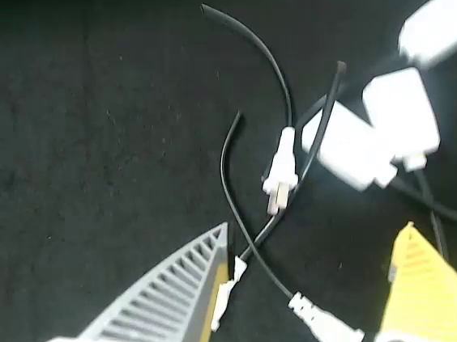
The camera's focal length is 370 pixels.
**Give your best guess for how wide the white outlet socket seen at column 402, row 112 is.**
About 3.5 centimetres.

**Let me know the length of the white outlet socket seen at column 402, row 112.**
About 5.9 centimetres.

**Checking: how far is the white outlet socket seen at column 402, row 112 from my camera right now?**
About 21.6 centimetres.

